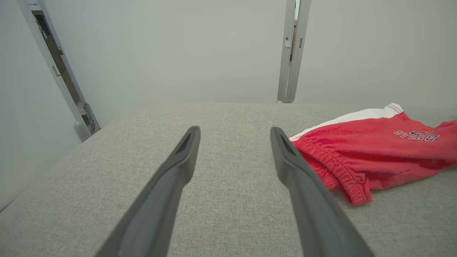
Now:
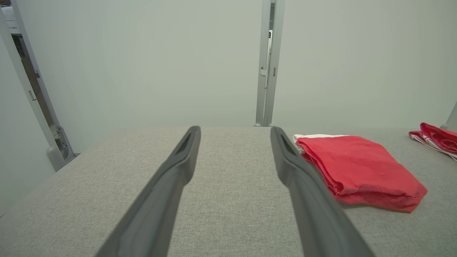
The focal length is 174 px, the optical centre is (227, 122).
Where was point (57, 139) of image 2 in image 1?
[83, 115]
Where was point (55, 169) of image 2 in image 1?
[81, 140]
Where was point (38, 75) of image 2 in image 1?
[61, 52]
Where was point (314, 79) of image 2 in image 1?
[348, 49]
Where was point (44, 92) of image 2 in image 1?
[68, 68]
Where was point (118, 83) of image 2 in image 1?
[137, 58]
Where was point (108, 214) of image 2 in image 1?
[126, 186]
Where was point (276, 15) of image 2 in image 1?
out of view
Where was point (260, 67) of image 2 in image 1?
[285, 38]
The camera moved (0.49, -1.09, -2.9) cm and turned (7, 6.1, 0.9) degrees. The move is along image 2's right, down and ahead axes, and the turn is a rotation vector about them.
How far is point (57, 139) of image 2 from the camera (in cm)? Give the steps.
In image 1: (83, 115)
Lens distortion: too large to triangulate
Estimated depth ≈ 87.7 cm
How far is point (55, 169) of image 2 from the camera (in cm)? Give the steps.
In image 1: (81, 140)
Lens distortion: too large to triangulate
Estimated depth ≈ 67.8 cm
